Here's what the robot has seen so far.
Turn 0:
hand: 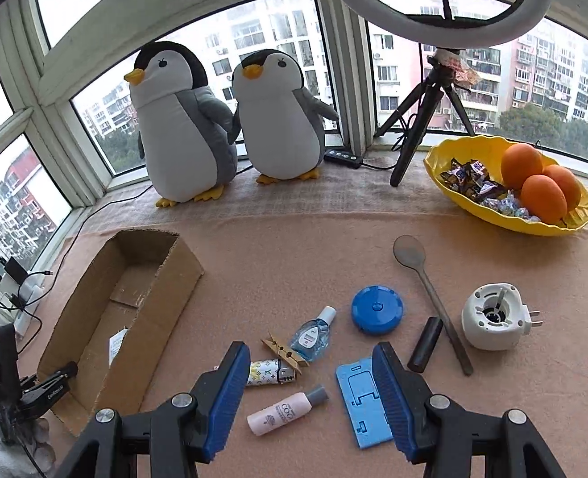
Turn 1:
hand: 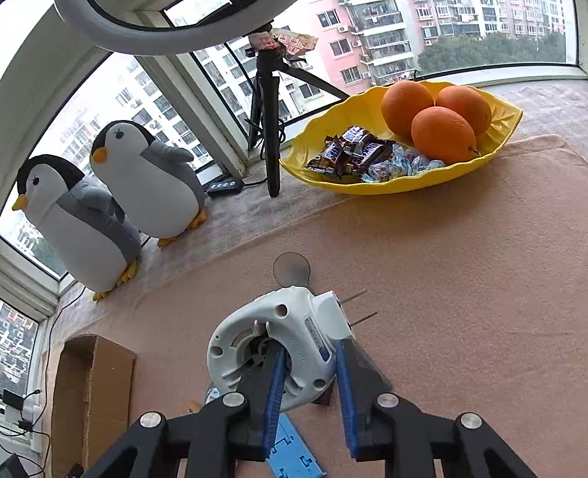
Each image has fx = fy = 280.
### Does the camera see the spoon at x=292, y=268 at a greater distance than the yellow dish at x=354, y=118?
No

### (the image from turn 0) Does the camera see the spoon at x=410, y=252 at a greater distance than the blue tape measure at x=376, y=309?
Yes

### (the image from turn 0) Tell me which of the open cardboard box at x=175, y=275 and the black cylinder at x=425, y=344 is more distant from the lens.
The open cardboard box, it's more distant.

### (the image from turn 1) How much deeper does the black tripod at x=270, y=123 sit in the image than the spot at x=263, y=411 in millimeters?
By about 253 millimeters.

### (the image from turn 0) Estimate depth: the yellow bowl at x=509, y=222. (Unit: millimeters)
Somewhere near 241 millimeters.

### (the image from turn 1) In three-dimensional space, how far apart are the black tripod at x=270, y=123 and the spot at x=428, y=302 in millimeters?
About 270 millimeters.

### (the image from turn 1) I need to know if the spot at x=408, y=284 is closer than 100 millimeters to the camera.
No

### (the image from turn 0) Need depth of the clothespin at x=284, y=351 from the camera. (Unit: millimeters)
Roughly 229 millimeters from the viewpoint.

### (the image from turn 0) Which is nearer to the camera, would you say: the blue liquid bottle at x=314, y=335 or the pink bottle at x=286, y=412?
Pretty sure it's the pink bottle.

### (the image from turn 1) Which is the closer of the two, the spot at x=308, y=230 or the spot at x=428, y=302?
The spot at x=428, y=302, by the look of it.

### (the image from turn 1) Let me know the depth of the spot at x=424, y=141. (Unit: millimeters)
I'd estimate 262 millimeters.

